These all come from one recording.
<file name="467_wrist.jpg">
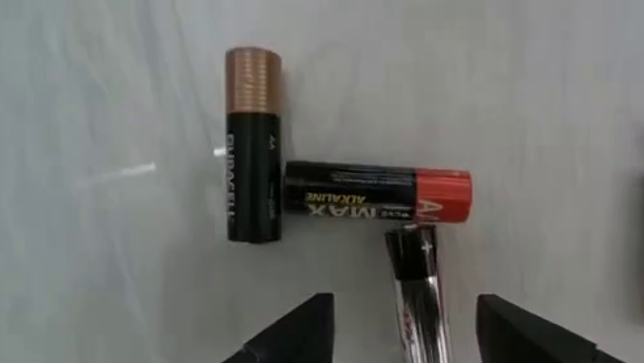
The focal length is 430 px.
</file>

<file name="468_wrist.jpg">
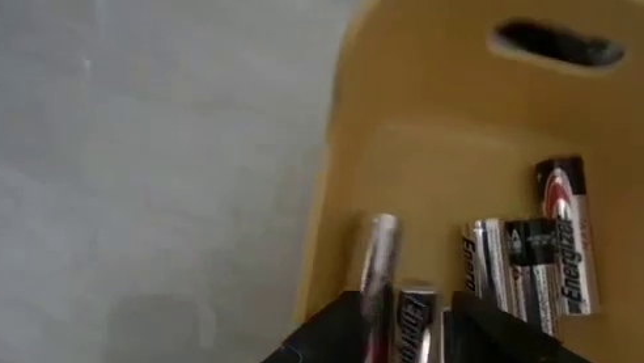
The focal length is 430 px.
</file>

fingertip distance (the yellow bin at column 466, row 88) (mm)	60
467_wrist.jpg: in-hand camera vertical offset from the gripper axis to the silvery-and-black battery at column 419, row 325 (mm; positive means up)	-7
